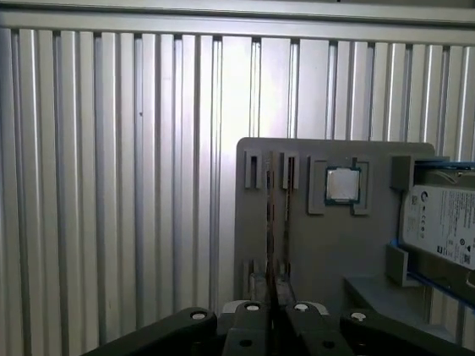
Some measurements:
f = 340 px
Teleop here, how wide is the square silver processor chip @ (342, 178) so I can set the jaws?
a: 82 millimeters
b: 20 millimeters
c: 51 millimeters
d: 32 millimeters
d
please estimate depth for the square silver processor chip @ (342, 178)
a: 329 millimeters
b: 654 millimeters
c: 1301 millimeters
d: 2589 millimeters
a
Depth reading at the labelled hard drive @ (457, 214)?
a: 259 millimeters
b: 143 millimeters
a
How far is the labelled hard drive @ (457, 214) from the square silver processor chip @ (342, 178)?
a: 104 millimeters
b: 176 millimeters
c: 61 millimeters
d: 36 millimeters
a
